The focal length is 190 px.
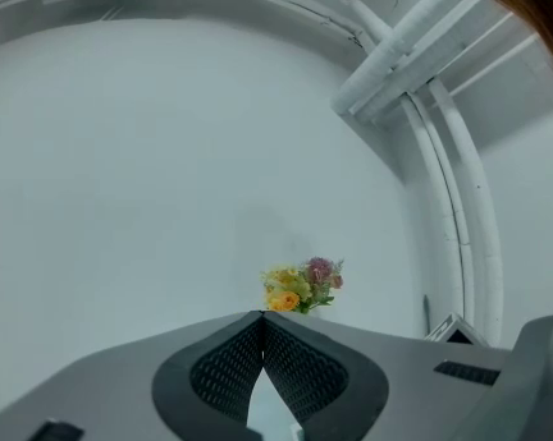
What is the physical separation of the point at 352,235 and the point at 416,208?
0.64 metres

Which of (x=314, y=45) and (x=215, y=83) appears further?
(x=314, y=45)

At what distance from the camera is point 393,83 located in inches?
34.87

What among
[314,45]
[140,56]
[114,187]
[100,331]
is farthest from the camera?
[314,45]

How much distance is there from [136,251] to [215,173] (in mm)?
388

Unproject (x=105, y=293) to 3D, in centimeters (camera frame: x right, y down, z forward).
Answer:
(-51.9, 22.9, 44.3)

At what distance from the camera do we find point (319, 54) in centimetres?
125.0

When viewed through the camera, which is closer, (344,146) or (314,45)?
(344,146)

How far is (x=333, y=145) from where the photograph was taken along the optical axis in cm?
98.3

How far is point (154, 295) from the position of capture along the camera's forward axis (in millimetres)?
505

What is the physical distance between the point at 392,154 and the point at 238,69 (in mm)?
1130

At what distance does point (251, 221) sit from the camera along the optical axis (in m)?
0.69

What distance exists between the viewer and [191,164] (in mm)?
653

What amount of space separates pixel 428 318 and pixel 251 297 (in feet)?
3.71

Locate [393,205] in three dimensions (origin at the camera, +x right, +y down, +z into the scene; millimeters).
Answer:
(703, -90, 1075)

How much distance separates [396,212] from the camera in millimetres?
1069

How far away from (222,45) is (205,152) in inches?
31.78

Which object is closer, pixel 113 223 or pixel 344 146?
pixel 113 223

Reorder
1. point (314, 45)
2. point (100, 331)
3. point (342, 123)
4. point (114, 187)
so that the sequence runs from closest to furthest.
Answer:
point (100, 331) < point (114, 187) < point (342, 123) < point (314, 45)

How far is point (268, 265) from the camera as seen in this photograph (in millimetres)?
680

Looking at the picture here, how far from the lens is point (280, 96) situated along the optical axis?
3.042 feet

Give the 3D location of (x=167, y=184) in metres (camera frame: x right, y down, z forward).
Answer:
(-0.378, -0.125, 0.602)

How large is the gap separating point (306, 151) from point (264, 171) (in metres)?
0.27
